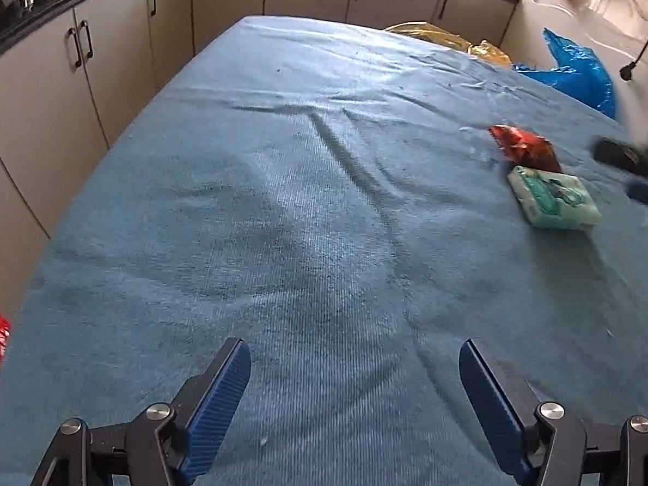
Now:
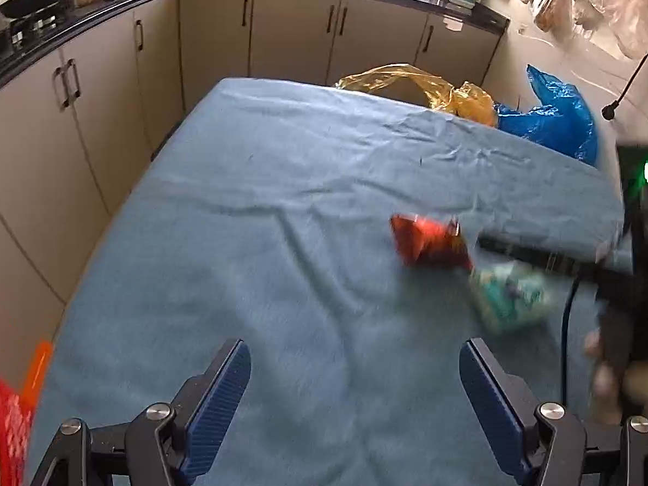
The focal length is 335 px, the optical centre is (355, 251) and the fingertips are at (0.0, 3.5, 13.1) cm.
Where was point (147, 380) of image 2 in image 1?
[152, 264]
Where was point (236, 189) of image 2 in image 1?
[262, 93]
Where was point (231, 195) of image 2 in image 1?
[257, 98]
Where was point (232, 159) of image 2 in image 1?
[258, 72]
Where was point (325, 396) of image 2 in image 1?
[369, 282]
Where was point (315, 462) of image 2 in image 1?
[356, 360]
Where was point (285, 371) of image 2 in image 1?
[320, 252]
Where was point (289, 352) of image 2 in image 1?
[324, 234]
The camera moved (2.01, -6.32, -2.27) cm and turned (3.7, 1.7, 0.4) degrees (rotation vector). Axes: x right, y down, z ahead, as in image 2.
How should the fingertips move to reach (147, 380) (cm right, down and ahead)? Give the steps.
Same point in image 1: (152, 264)
Lens distortion: too large to triangulate
Estimated depth ≈ 17.1 cm
Right of the camera ≈ -13.2 cm
Down from the camera ≈ 8.1 cm
From the fingertips = (right, down, depth) − fingertips = (-13.2, 8.1, 17.1) − (0.0, 3.5, 13.1) = (-13.2, 4.6, 4.0) cm
Between the fingers? no
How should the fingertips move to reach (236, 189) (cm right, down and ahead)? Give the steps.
Same point in image 1: (262, 93)
Lens distortion: too large to triangulate
Estimated depth ≈ 29.1 cm
Right of the camera ≈ -11.0 cm
Down from the camera ≈ -5.7 cm
From the fingertips = (right, down, depth) − fingertips = (-11.0, -5.7, 29.1) − (0.0, 3.5, 13.1) = (-11.0, -9.2, 16.0) cm
Between the fingers? no
